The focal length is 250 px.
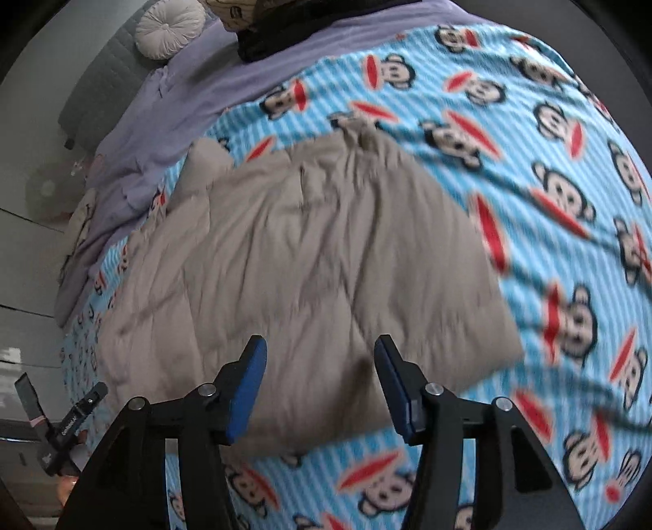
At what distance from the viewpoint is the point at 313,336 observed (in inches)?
5.80

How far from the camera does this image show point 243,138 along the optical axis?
0.295m

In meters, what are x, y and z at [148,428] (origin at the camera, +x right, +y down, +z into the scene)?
(-0.055, 0.048, 0.054)

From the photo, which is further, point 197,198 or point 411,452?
point 197,198

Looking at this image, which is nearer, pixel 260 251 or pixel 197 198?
pixel 260 251

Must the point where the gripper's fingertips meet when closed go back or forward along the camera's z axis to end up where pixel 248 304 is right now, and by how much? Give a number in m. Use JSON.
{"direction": "forward", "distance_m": 0.037}

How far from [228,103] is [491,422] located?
521 mm

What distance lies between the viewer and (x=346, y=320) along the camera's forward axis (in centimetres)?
14.6

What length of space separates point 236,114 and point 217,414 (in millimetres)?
378

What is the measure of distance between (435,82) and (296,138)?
19.1 centimetres

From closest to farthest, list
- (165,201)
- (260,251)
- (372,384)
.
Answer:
(372,384), (260,251), (165,201)

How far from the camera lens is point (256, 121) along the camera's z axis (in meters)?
0.291

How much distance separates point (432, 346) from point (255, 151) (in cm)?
29.0

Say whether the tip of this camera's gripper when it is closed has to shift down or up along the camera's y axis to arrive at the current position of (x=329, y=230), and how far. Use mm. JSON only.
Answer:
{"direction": "up", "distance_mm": 70}

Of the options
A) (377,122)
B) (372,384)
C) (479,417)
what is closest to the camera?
(479,417)

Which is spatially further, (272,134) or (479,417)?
(272,134)

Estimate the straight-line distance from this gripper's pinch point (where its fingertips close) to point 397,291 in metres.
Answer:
0.055

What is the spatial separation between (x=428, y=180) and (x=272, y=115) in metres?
0.238

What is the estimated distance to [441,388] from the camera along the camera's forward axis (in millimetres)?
73

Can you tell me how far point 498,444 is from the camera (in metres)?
0.047

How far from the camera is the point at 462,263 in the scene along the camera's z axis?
13.9 centimetres

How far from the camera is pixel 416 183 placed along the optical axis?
166mm

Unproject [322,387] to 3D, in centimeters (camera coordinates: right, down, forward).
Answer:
(0.0, 6.3, 13.4)

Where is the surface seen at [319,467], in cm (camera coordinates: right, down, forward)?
(-0.1, 15.4, 15.9)

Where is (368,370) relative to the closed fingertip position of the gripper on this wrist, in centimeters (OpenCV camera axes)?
(2.5, 1.5, 0.1)

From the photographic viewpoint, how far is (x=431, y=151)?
0.202 meters

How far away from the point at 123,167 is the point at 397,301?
2.751 ft
